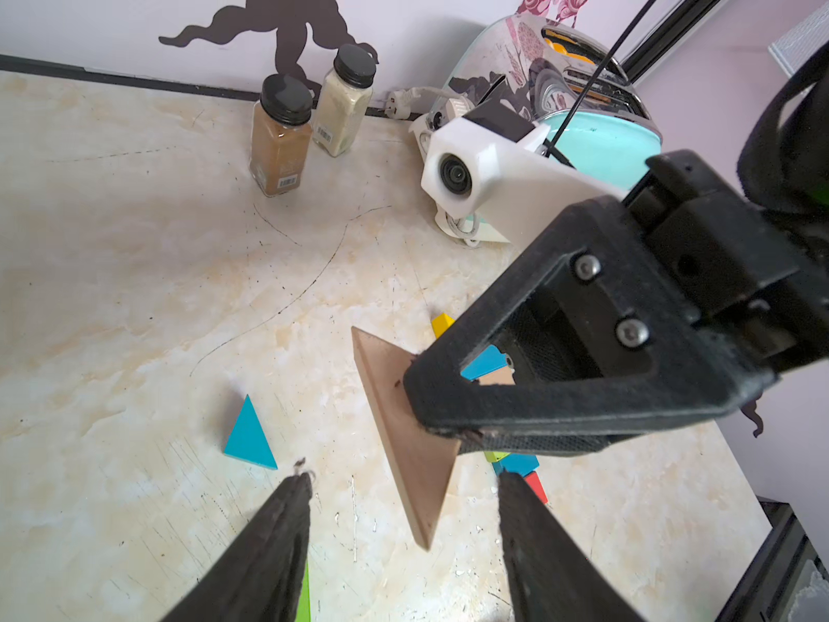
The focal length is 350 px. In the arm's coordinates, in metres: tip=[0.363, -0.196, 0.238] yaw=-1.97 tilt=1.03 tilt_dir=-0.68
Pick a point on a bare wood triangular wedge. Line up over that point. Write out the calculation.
Bare wood triangular wedge: pixel (408, 431)
Going straight down, the gripper lands at: (397, 494)
Error right in the picture ≈ -0.003 m
Error up in the picture ≈ 0.014 m
Picture right, in the arm's axes = (cos(yaw), sin(yaw)) = (cos(-1.97), sin(-1.97)) = (-0.389, -0.921)
Picture up, in the arm's axes = (-sin(yaw), cos(yaw)) = (0.921, -0.389)
Move = error right × picture right + error up × picture up = -0.003 × (-0.389, -0.921) + 0.014 × (0.921, -0.389) = (0.014, -0.003) m
Goal = tip + move = (0.363, -0.196) + (0.014, -0.003) = (0.377, -0.199) m
Length of the move = √(0.014² + (-0.003)²) = 0.014 m
Lined up before the move (within 0.02 m)? 0.014 < 0.02, so yes
